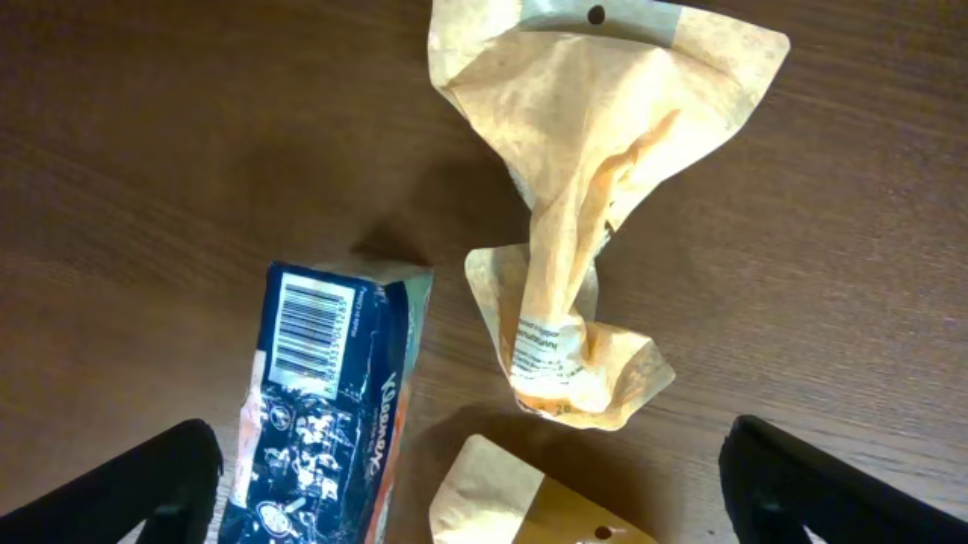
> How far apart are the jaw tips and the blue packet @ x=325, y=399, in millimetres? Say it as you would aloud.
One hundred nineteen millimetres
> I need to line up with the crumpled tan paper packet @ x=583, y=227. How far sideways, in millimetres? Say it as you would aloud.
Right thirty-nine millimetres
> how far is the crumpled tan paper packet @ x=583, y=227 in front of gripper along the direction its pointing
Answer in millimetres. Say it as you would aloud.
One hundred eleven millimetres
